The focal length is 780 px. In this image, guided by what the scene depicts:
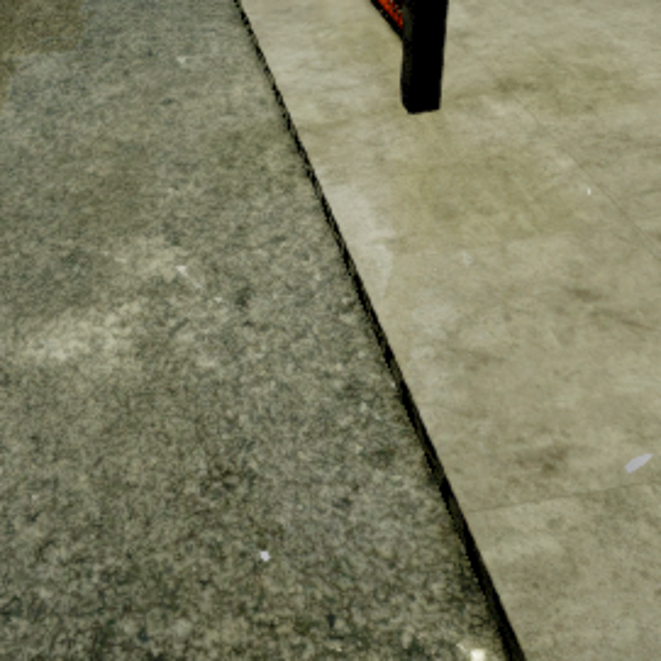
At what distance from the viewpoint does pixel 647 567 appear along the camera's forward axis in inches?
107

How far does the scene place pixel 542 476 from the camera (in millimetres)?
2928

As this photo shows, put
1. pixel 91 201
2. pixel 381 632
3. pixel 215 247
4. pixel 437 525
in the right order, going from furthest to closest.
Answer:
pixel 91 201 > pixel 215 247 > pixel 437 525 > pixel 381 632

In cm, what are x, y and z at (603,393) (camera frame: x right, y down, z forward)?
(95, 20, 318)

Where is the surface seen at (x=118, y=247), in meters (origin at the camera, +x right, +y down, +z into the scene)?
(-1.13, -0.44, 3.99)

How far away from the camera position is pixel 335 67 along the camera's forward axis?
4.98 m

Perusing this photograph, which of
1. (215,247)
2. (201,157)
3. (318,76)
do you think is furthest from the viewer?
(318,76)

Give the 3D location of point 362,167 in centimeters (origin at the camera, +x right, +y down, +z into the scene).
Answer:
(15, -88, 420)

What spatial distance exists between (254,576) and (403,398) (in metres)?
0.93

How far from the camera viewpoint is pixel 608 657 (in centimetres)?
254

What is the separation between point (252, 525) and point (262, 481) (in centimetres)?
18

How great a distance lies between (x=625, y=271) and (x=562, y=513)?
4.11 feet

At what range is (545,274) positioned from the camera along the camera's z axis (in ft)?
11.9

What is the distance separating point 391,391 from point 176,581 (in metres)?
1.15

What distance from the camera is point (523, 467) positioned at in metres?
2.95

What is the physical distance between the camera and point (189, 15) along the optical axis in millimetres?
5976

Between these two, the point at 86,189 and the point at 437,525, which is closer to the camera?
the point at 437,525

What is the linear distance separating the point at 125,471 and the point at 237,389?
0.59 metres

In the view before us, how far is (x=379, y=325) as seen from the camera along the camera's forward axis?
11.3 feet

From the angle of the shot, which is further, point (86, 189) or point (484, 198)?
point (86, 189)

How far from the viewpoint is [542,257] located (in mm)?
3693

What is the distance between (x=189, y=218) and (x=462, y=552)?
7.16 feet

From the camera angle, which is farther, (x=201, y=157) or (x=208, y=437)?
(x=201, y=157)
